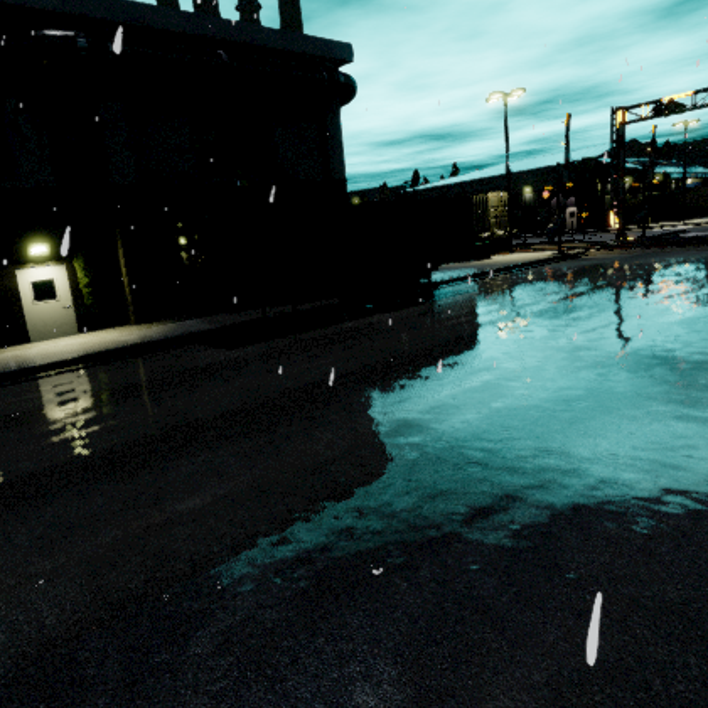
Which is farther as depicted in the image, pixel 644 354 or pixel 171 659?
pixel 644 354

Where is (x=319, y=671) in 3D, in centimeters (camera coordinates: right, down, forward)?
(-22, 199, 341)

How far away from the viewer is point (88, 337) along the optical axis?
17.1 meters

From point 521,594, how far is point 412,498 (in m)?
1.66

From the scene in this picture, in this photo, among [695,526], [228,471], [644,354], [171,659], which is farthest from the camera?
[644,354]

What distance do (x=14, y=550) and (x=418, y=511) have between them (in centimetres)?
393

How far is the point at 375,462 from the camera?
20.9 feet

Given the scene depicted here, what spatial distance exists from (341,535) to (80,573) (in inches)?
90.9

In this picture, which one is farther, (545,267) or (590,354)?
(545,267)

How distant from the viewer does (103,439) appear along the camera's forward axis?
8.09 metres

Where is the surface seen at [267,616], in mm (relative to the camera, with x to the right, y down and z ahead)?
(-641, 1908, 3947)

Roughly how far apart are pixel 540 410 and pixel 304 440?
10.8 ft

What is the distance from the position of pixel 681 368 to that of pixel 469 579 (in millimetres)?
6583

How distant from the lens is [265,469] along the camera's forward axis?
647 cm

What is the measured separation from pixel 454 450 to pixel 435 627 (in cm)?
297

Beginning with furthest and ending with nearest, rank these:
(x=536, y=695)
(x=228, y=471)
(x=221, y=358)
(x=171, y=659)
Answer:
(x=221, y=358) → (x=228, y=471) → (x=171, y=659) → (x=536, y=695)

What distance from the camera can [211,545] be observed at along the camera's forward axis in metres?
4.93

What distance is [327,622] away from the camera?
151 inches

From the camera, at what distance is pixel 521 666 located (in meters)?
3.34

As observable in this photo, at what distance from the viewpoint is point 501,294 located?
1950 cm

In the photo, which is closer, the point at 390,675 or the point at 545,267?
the point at 390,675

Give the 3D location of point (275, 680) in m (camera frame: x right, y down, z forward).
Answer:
(-0.49, 2.02, 3.37)

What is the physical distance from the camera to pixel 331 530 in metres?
5.02
